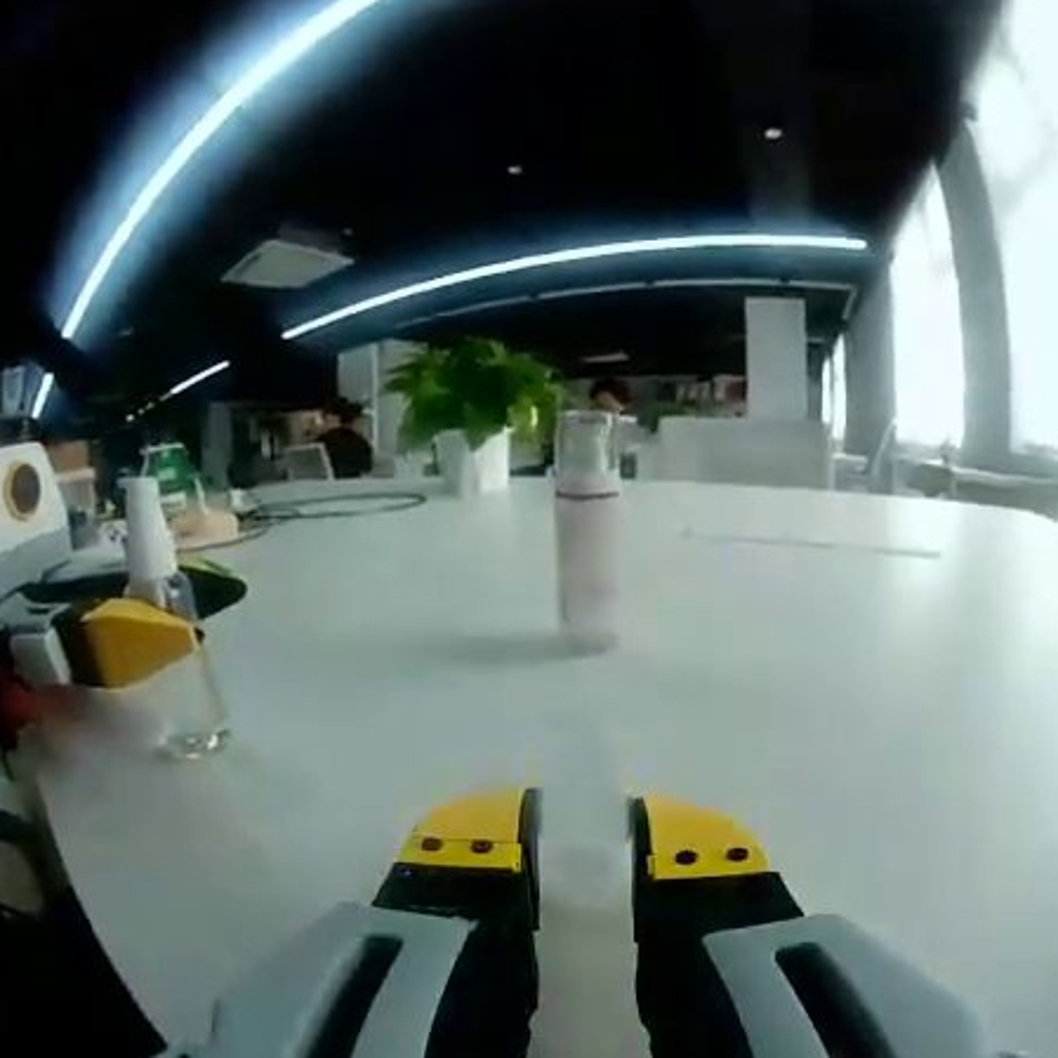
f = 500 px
(1) Between the green plant located at (474, 389) and the bottle located at (590, 484), which is at greater depth? Reply in plain English.
Solution: The more distant is the green plant.
(2) What's the span of the bottle located at (590, 484) along its longest direction, in cm? Reply in plain English.
Solution: Maybe 12.2 cm.
(3) Is the breadth of the bottle located at (590, 484) smaller than 5.9 cm? Reply YES or NO.
Solution: YES
